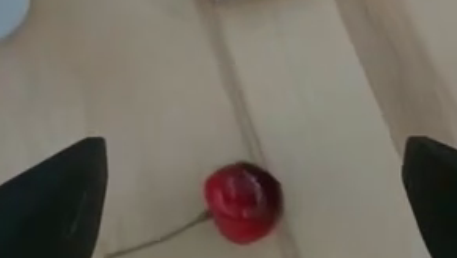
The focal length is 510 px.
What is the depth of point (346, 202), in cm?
16.0
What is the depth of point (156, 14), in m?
0.175
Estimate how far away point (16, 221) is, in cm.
7.0
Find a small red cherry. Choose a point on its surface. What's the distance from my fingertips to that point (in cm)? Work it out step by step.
Where the fingertips would meet: pixel (261, 164), depth ≈ 11.0 cm
Small red cherry: pixel (244, 200), depth ≈ 14.9 cm
Ahead = object depth − fingertip depth = 14.9 − 11.0 = 3.9 cm
Right of the fingertips ≈ -0.1 cm
Down from the fingertips ≈ 1.7 cm
Distance = √(ahead² + right² + down²) = √(3.9² + (-0.1)² + 1.7²) = 4.3 cm
